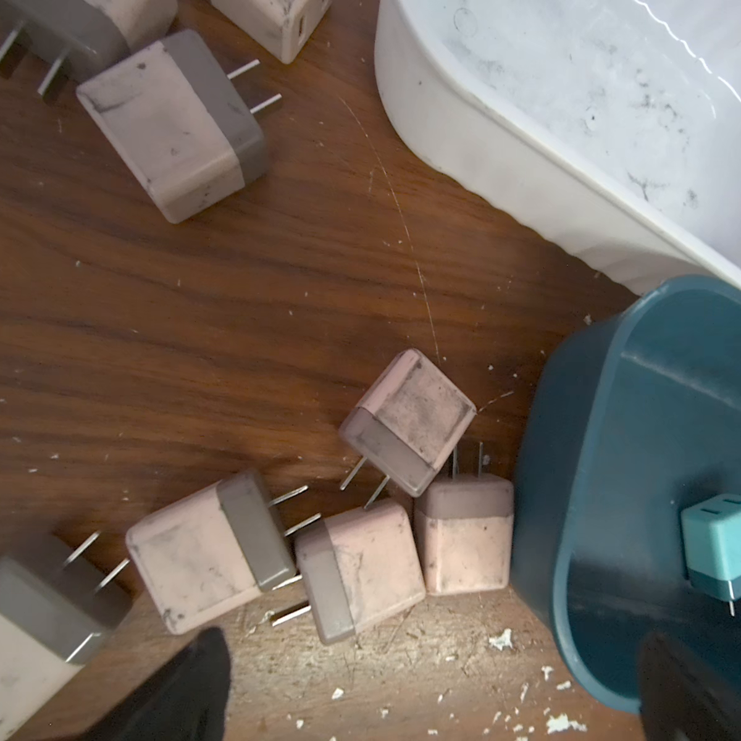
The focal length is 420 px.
### If the robot picked up the white tub at (676, 132) and carried it over to the dark teal plastic tub at (696, 397), would it move up or down in the image?
Down

### To withdraw sideways from the dark teal plastic tub at (696, 397), should the gripper move to the left or to the right?
Left

### is the white tub at (676, 132) sitting to the left of the fingers? (yes/no)
No

